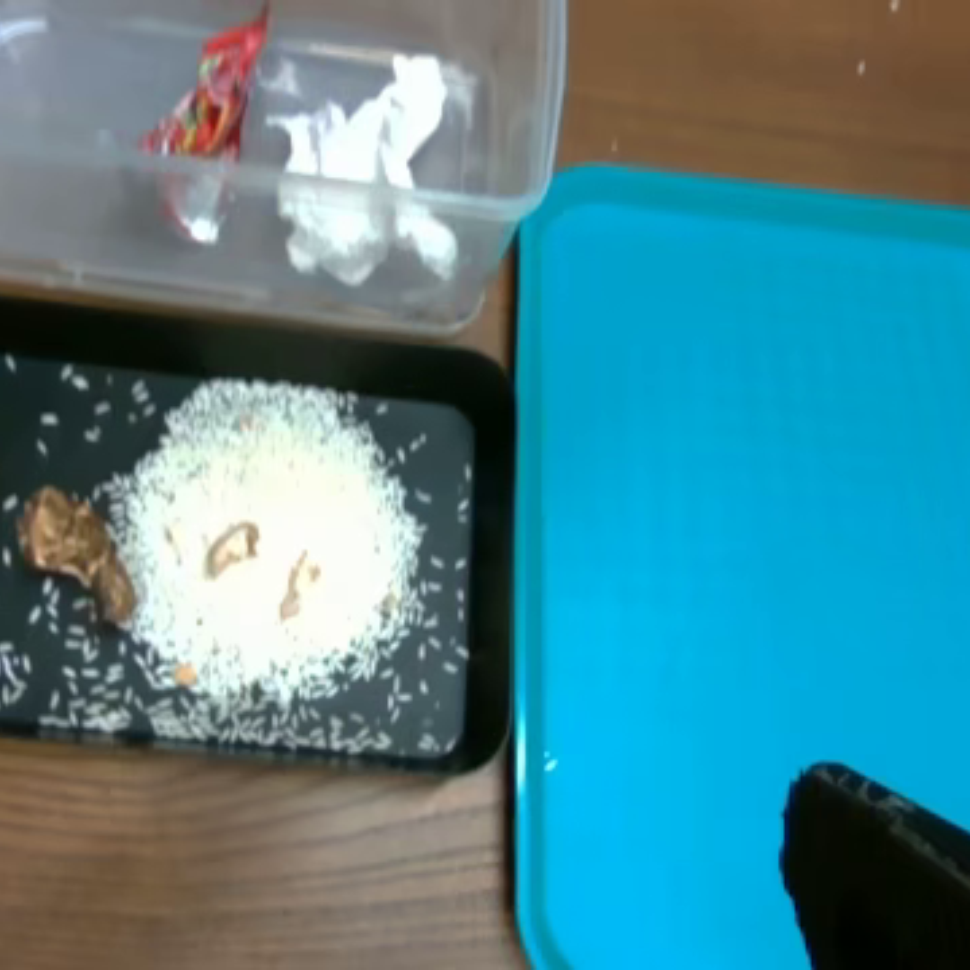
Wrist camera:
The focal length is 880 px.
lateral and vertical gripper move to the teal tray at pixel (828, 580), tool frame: 21.6cm right, 14.9cm down.
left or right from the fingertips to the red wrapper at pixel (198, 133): Left.
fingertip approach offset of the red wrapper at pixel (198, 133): 37.6cm.
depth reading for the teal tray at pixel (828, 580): 41.2cm.
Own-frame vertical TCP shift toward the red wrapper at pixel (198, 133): Up.
